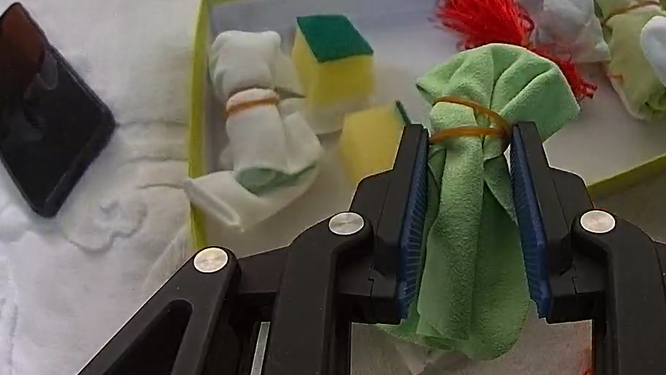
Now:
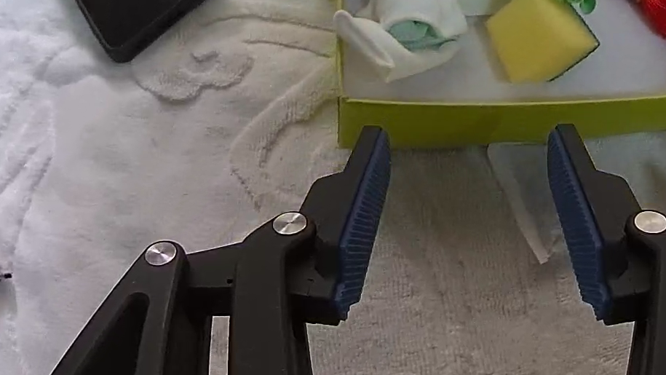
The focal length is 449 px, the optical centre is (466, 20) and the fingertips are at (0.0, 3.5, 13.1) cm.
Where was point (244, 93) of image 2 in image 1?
[145, 238]
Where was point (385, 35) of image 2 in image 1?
[235, 186]
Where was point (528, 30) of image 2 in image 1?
[377, 142]
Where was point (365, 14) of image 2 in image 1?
[223, 160]
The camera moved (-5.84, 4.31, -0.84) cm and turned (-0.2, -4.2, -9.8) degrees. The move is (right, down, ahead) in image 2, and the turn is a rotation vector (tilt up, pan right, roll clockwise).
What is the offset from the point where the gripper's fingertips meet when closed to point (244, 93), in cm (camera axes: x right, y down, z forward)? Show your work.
Match in image 1: (145, 238)
Lens distortion: too large to triangulate
Depth by eye: about 16.8 cm
Right of the camera: about -9.2 cm
Down from the camera: about 3.0 cm
From the fingertips = (right, down, depth) - fingertips = (-9.2, 3.0, 16.8) - (0.0, 3.5, 13.1) = (-9.2, -0.5, 3.7) cm
Between the fingers? no
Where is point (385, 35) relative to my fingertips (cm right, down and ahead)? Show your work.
Match in image 1: (235, 186)
Lens distortion: too large to triangulate
Depth by eye: about 16.2 cm
Right of the camera = (x - centre x) * depth / focal length = (385 - 466) * 16.2 / 449 = -2.9 cm
Down from the camera = (y - centre y) * depth / focal length = (35 - 20) * 16.2 / 449 = 0.5 cm
From the fingertips = (right, down, depth) - fingertips = (-2.9, 0.5, 16.2) - (0.0, 3.5, 13.1) = (-2.9, -3.0, 3.1) cm
Between the fingers? no
